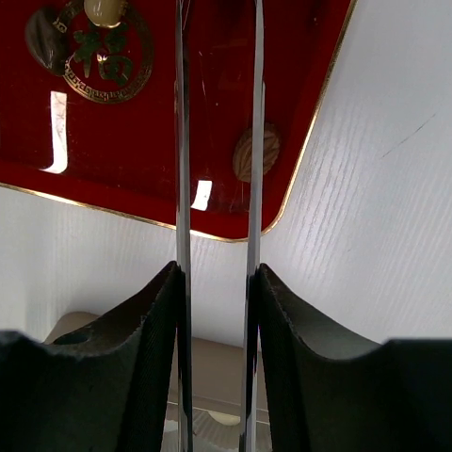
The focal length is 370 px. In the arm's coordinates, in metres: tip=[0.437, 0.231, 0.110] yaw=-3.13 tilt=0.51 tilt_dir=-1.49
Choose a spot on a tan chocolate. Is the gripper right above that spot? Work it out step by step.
Tan chocolate: at (243, 155)
Going straight down, the gripper lands at: (225, 204)
Gap right in the picture ≈ 0.010 m
Gap up in the picture ≈ 0.033 m
Picture right, in the arm's axes = (cos(yaw), sin(yaw)) = (cos(-3.13), sin(-3.13)) = (-1.000, -0.012)
Picture up, in the arm's axes = (-sin(yaw), cos(yaw)) = (0.012, -1.000)
Move = gap right * picture right + gap up * picture up = 0.010 * (-1.000, -0.012) + 0.033 * (0.012, -1.000) = (-0.010, -0.033) m
New position = tip + move = (0.437, 0.231) + (-0.010, -0.033) = (0.427, 0.198) m
Length of the move = sqrt((-0.010)^2 + (-0.033)^2) = 0.034 m
Lined up (within 0.02 m)? 0.034 >= 0.02, so no
